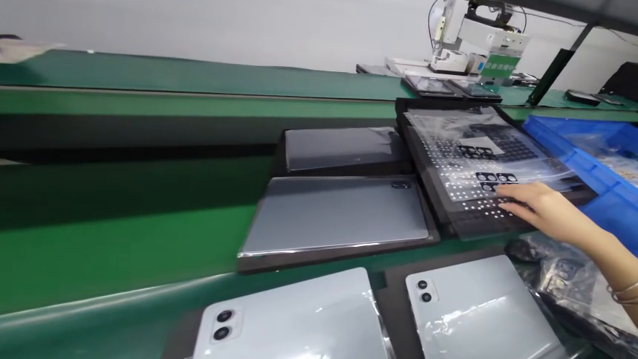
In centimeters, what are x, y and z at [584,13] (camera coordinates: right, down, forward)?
(76.2, -68.8, 41.9)

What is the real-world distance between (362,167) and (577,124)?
563 millimetres

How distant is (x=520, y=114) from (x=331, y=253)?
1015 millimetres

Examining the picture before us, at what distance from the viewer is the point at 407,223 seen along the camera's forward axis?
357 mm

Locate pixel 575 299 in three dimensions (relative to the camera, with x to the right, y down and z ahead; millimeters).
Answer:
(323, 222, 222)

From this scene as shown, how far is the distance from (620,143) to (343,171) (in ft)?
2.510

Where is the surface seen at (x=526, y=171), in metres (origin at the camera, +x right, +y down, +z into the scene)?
(0.360, -0.013, 0.327)

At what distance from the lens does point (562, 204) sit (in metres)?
0.192

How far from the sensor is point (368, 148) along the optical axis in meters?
0.525

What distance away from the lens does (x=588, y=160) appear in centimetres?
26.8

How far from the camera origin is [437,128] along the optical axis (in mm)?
447

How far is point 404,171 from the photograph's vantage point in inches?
18.35

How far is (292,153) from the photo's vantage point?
0.527 metres

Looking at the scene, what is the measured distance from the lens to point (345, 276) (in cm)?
31.9

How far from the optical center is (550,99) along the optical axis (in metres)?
0.844
